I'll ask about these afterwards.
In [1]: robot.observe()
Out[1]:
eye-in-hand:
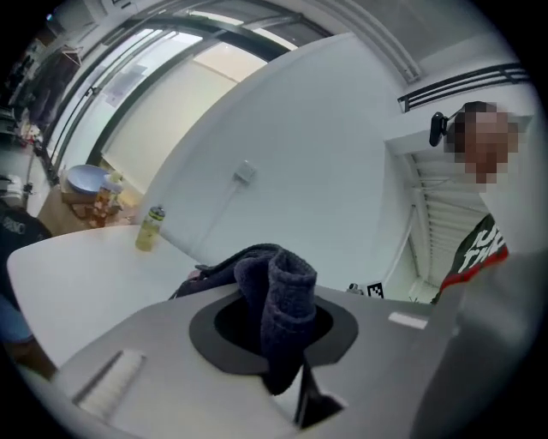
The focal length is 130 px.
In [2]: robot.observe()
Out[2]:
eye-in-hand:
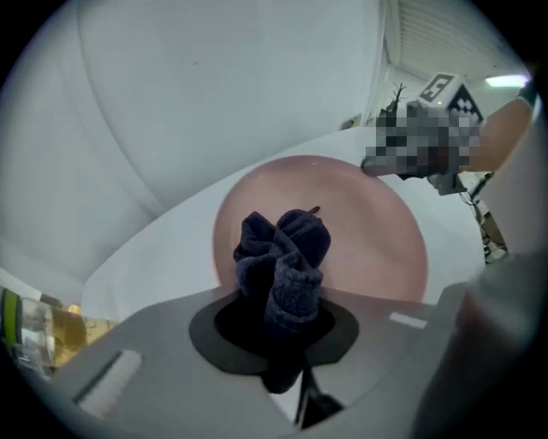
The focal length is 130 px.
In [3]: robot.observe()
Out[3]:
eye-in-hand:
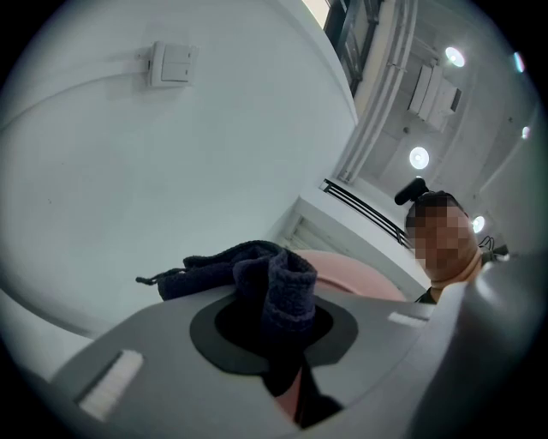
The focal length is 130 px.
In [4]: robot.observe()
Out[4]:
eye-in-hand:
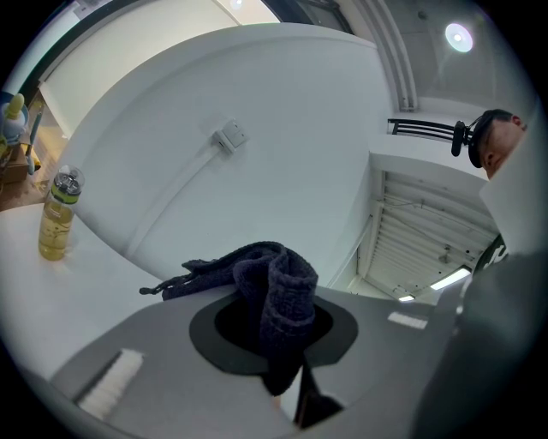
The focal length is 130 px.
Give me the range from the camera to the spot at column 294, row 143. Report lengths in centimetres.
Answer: Around 53.4 cm
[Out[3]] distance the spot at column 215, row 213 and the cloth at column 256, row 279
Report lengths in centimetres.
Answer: Around 48.1 cm
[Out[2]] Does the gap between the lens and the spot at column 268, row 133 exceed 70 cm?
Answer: No
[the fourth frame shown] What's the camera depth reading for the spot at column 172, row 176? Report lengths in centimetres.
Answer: Around 31.6 cm
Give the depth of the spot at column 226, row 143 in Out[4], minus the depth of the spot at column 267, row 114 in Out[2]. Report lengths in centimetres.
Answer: 5.8 cm
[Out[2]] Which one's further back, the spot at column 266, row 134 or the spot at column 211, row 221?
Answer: The spot at column 266, row 134
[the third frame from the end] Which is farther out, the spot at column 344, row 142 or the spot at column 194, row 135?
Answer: The spot at column 344, row 142
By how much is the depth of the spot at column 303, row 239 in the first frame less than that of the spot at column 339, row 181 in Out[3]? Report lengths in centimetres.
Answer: 207.2 cm
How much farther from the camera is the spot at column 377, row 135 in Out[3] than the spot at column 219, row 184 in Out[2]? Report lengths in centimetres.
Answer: 191.3 cm
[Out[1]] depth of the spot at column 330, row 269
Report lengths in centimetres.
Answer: Around 90.4 cm
